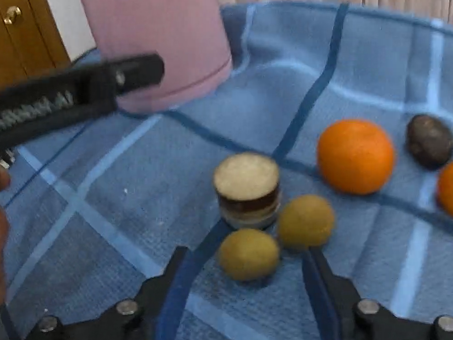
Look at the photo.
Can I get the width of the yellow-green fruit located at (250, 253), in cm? That'd be about 2.8cm.
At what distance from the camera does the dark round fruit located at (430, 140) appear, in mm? It's about 152mm away.
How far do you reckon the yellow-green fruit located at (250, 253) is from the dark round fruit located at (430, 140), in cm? Just about 13.6cm.
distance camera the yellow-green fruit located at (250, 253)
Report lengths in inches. 4.7in or so.
